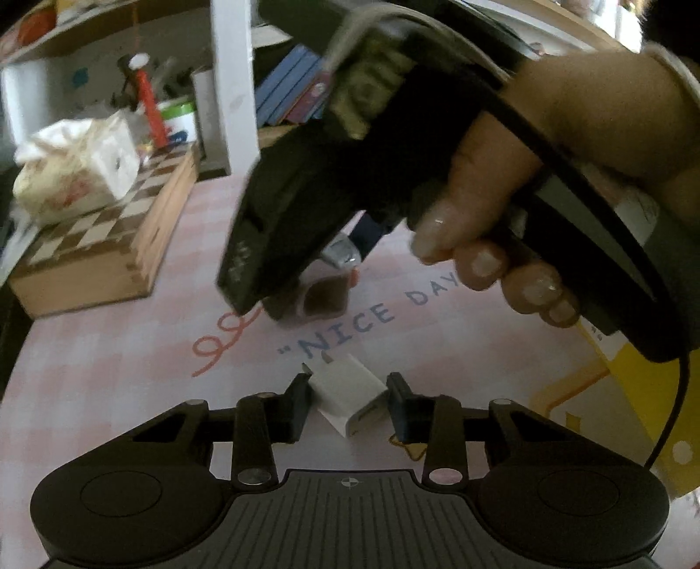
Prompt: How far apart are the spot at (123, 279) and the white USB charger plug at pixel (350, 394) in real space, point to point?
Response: 7.6 in

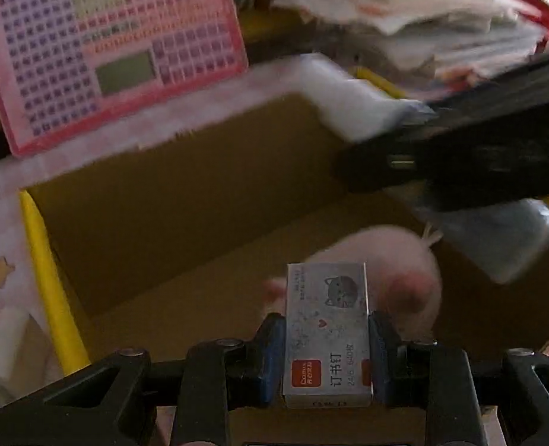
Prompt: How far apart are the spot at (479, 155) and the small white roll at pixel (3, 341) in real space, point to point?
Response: 10.9 in

